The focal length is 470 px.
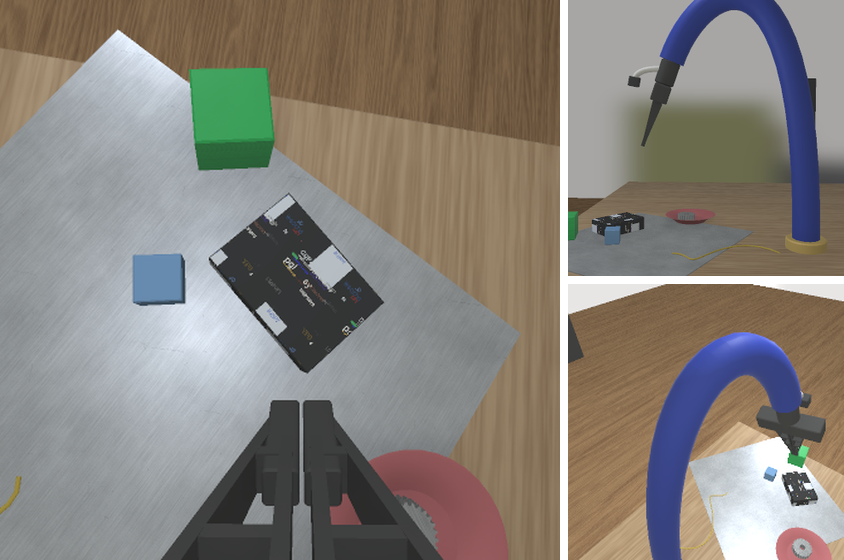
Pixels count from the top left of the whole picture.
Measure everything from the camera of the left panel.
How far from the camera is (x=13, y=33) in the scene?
1165 millimetres

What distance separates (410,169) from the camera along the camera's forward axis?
390mm

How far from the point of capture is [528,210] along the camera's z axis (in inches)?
15.67

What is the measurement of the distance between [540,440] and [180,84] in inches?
16.00

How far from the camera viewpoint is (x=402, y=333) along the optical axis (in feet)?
1.21

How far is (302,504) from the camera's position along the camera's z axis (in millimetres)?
346

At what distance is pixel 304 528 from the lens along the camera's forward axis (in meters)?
0.34

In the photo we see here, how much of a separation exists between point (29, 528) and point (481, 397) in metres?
0.34

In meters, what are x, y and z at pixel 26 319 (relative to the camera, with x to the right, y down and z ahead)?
(-0.181, 0.027, 0.340)

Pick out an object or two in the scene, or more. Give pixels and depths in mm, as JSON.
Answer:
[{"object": "block", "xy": [231, 117], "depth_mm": 318}, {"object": "plate", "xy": [452, 512], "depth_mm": 352}, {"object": "cube", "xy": [159, 280], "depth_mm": 321}, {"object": "box", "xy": [296, 282], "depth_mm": 333}]

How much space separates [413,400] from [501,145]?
0.770ft

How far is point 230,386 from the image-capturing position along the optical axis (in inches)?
13.79

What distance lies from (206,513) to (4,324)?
12.20 inches

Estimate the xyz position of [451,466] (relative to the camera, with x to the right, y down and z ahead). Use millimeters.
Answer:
(125, 135, 344)

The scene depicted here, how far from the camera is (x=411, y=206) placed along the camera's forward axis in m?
0.39
